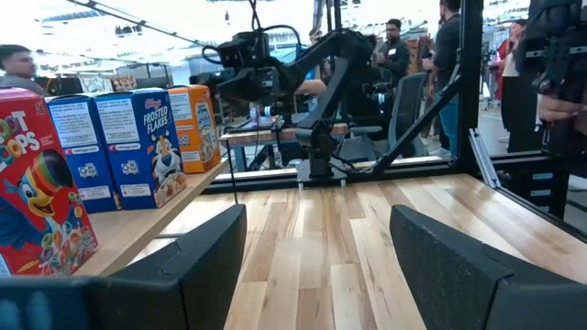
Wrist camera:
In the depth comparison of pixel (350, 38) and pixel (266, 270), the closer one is pixel (266, 270).
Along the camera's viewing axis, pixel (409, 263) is 0.092 m out.
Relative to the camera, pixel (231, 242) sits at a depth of 0.087 m.
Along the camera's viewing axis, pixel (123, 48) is 3.921 m out.
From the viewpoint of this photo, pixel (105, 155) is 0.304 m away.
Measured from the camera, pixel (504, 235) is 0.459 m away.
